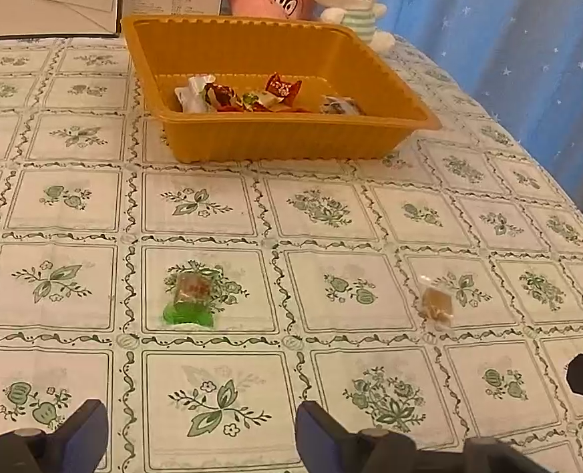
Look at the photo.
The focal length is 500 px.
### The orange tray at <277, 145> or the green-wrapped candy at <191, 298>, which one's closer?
The green-wrapped candy

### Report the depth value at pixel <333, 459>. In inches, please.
4 inches

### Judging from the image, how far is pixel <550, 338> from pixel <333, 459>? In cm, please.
35 centimetres

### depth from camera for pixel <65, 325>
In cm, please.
27 centimetres

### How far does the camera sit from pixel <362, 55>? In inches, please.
21 inches

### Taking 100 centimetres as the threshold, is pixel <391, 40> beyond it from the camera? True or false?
False

